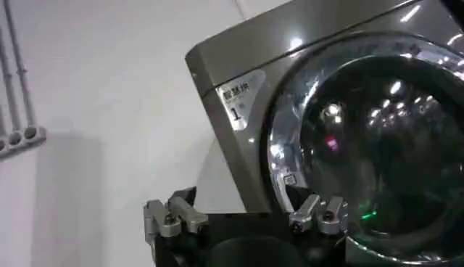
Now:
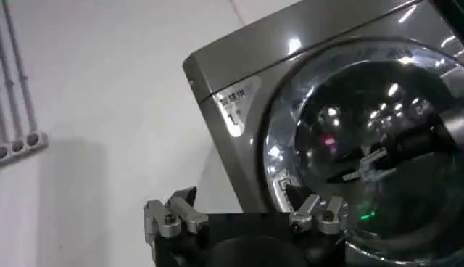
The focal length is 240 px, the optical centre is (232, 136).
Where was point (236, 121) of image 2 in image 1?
[239, 115]
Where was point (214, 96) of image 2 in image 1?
[217, 89]
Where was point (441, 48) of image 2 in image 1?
[449, 45]
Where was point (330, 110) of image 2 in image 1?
[331, 108]
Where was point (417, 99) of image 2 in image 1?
[420, 97]
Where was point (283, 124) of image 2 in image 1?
[288, 119]
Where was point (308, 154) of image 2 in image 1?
[312, 150]
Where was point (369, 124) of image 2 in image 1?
[371, 122]
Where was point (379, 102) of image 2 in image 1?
[382, 100]
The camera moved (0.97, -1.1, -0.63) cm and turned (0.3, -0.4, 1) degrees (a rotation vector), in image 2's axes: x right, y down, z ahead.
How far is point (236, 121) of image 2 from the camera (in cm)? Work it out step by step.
Match in image 1: (239, 115)
Lens distortion: small
Without the rotation = (239, 115) rotated by (-0.3, 0.4, -1) degrees = (240, 116)
Disparity in y = 116 − 121 = -5 px, too small to triangulate
Estimated depth ≈ 57.5 cm
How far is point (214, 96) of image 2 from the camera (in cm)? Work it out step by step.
Match in image 1: (217, 89)
Lens distortion: small
Without the rotation = (217, 89) rotated by (-0.3, 0.4, -1) degrees = (218, 91)
Disparity in y = 91 − 96 = -5 px, too small to triangulate
Estimated depth ≈ 59.2 cm
